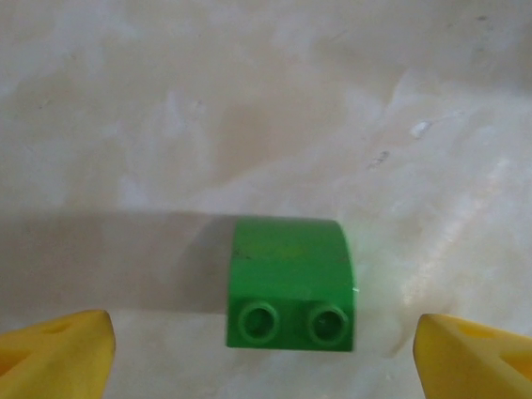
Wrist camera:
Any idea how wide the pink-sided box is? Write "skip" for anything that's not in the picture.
skip

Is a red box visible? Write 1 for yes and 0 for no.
0

